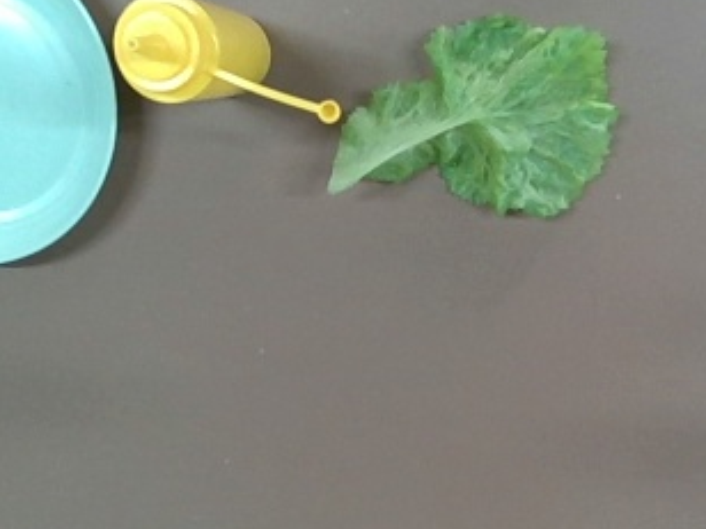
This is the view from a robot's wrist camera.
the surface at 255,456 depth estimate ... 596 mm.
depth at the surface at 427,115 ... 513 mm.
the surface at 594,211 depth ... 535 mm.
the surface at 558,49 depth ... 499 mm.
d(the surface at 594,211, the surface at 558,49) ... 101 mm.
